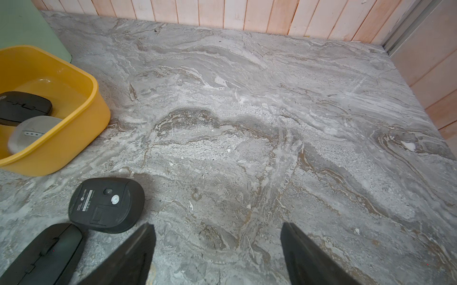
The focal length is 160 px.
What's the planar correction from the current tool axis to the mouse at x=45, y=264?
left by 18.6 centimetres / down by 9.9 centimetres
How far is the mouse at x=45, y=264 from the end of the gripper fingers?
around 21.3 centimetres
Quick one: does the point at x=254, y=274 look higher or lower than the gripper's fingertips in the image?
lower
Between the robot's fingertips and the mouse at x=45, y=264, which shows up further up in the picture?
the robot's fingertips
